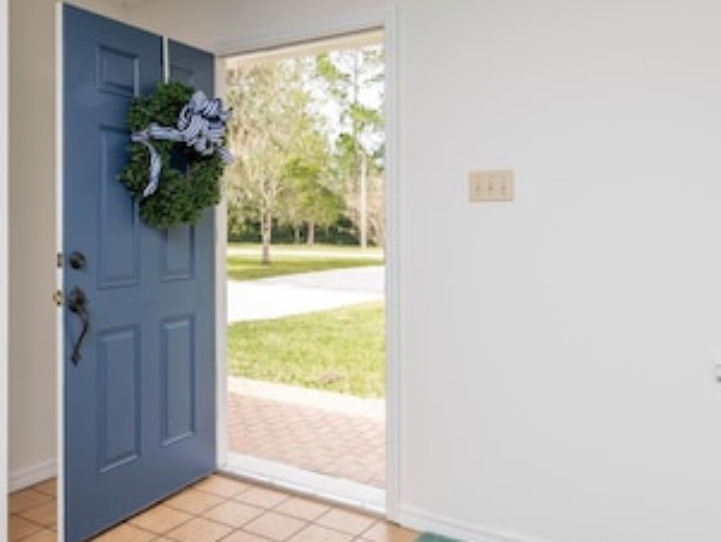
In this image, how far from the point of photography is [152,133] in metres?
2.60

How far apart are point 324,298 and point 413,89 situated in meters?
6.75

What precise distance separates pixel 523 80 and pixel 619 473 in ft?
4.47

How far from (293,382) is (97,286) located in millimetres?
2908

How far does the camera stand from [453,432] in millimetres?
2801

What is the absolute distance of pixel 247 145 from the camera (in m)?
9.62

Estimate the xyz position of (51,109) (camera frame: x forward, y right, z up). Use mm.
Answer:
(3074, -1422, 743)

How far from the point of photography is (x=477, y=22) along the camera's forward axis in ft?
8.65

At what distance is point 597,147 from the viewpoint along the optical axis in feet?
8.17

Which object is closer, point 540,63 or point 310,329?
point 540,63

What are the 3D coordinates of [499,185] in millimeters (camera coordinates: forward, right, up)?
(2640, 486, 312)

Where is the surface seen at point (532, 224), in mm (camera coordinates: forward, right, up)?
(2606, 591, 171)

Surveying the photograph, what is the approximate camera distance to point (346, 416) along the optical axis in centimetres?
441

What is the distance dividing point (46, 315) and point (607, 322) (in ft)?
7.68

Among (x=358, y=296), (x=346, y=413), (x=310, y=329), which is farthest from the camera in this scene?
(x=358, y=296)

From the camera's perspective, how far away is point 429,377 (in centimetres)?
283

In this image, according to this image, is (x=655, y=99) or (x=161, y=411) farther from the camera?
(x=161, y=411)

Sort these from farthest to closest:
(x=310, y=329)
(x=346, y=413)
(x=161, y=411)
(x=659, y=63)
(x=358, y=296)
(x=358, y=296) → (x=310, y=329) → (x=346, y=413) → (x=161, y=411) → (x=659, y=63)

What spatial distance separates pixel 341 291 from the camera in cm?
1011

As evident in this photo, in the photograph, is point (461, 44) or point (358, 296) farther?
point (358, 296)

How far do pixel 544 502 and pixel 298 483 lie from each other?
1111 mm

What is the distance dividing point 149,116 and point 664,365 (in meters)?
1.97

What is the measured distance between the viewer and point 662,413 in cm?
246
